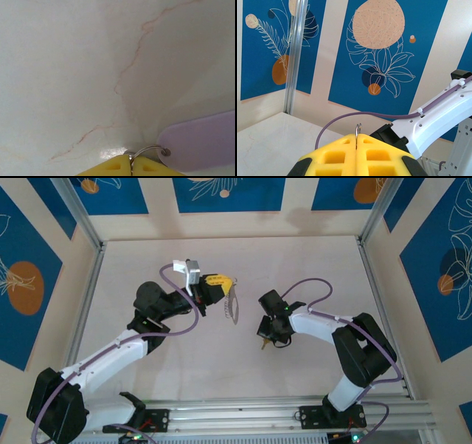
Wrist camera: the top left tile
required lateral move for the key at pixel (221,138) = right
